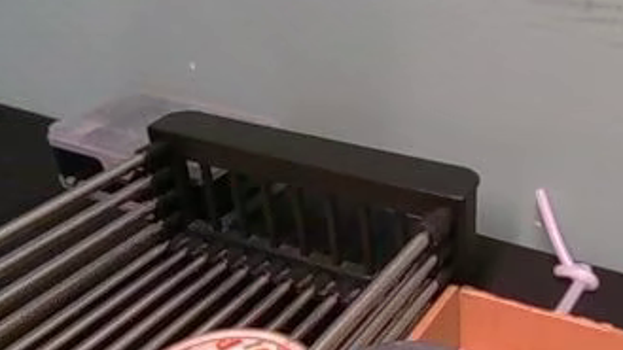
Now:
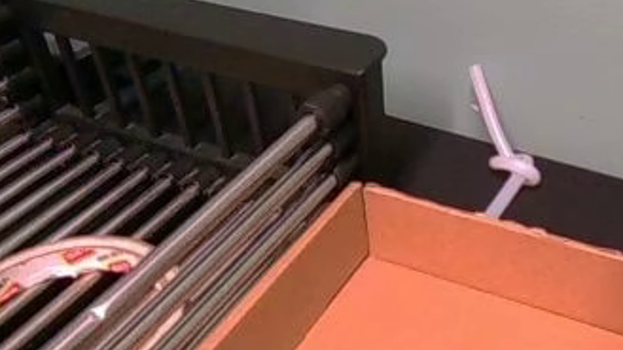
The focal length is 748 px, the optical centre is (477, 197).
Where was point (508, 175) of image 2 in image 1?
[571, 281]
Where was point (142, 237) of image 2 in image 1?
[276, 329]
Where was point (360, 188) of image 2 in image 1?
[457, 290]
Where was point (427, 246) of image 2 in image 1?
[510, 340]
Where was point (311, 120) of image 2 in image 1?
[424, 236]
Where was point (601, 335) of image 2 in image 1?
out of view
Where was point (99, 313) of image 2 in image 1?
out of view
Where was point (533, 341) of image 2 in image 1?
out of view
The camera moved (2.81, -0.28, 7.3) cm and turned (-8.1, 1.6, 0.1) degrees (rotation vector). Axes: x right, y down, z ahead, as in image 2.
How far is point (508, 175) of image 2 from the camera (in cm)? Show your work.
Match in image 1: (571, 281)
Lens distortion: small
With the camera's turn undone = (571, 281) rotated by (8.1, -1.6, -0.1) degrees = (549, 175)
Shift in x = 549 - 508 = 41 px
Pixels from centre = 549 - 477 = 72 px
Depth = (focal length * move right - pixels from centre * move ahead) / shift = (748 * 2.81 - 72 * 7.3) / 41 = (2101.88 - 525.6) / 41 = 1576.28 / 41 = 38.4 cm
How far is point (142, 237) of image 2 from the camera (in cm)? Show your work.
Match in image 1: (276, 329)
Lens distortion: small
With the camera's turn undone = (276, 329) rotated by (8.1, -1.6, -0.1) degrees = (257, 223)
Shift in x = 257 - 142 = 115 px
Pixels from centre = 257 - 477 = -220 px
Depth = (focal length * move right - pixels from centre * move ahead) / shift = (748 * 2.81 - (-220) * 7.3) / 115 = (2101.88 - (-1606)) / 115 = 3707.88 / 115 = 32.2 cm
